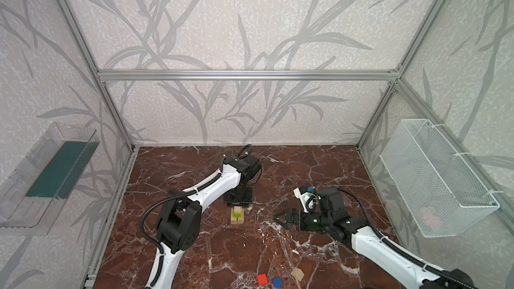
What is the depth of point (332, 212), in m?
0.663
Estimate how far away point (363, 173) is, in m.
1.139
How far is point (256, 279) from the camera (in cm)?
82.8
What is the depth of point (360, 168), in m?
1.158
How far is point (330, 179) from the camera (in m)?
1.109
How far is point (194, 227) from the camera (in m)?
0.539
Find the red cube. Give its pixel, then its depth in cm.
(261, 278), 82.6 cm
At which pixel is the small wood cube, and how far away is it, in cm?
(298, 274), 82.6 cm
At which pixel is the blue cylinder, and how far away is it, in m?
(277, 282), 0.824 m
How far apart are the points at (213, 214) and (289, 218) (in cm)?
35.5
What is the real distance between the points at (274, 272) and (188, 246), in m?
0.411
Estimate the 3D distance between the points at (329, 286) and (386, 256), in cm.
36.6
